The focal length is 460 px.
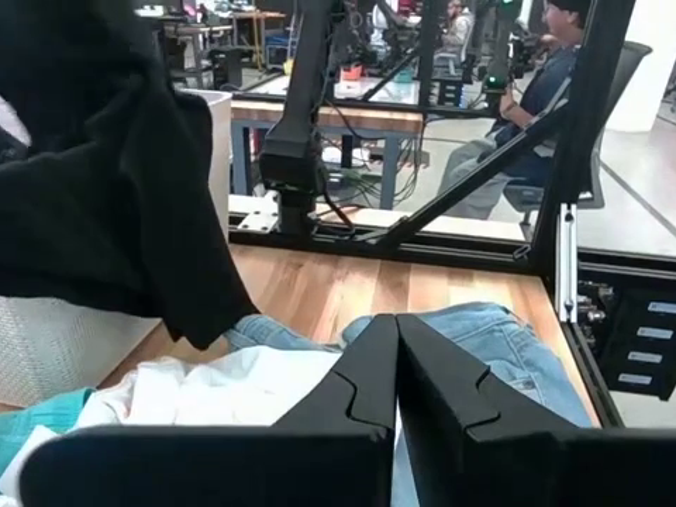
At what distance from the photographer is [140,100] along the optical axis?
33.8cm

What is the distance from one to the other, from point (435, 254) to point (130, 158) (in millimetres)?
448

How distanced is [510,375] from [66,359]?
0.39 metres

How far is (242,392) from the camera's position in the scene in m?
0.36

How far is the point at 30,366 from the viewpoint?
385 millimetres

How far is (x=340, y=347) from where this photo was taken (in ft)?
1.45

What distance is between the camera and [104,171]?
0.34 metres

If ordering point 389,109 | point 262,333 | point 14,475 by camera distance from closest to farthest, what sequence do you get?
point 14,475
point 262,333
point 389,109

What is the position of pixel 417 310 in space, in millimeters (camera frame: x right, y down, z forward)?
(101, 72, 571)

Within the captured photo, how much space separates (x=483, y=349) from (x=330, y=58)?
42.2cm

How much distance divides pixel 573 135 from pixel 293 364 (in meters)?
0.45

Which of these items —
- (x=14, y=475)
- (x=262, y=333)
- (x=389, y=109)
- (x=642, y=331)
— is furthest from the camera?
(x=389, y=109)

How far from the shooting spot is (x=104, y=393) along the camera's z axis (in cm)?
35.5

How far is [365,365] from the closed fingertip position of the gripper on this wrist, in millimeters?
35

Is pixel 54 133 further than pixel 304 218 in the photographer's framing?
No

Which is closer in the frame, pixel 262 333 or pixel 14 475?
pixel 14 475

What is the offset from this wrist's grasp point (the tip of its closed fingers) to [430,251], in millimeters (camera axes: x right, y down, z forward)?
(122, -23, 561)

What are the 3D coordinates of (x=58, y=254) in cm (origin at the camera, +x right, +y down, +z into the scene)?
(-19.1, 0.1, 32.0)

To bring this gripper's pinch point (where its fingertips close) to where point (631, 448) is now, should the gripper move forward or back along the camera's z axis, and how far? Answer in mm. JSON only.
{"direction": "back", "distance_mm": 76}

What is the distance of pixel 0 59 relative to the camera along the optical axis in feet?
1.06

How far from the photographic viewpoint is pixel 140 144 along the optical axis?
1.115ft

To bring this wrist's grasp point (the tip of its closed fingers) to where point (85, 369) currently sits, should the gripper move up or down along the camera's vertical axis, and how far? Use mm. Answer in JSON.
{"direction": "down", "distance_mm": 84}

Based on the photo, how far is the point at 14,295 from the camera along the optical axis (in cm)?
32.6

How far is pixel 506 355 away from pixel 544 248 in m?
0.26

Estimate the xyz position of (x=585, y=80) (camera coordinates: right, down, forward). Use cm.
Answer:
(29.7, -20.7, 53.2)

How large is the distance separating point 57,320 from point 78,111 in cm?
16.4

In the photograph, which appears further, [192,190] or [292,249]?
[292,249]
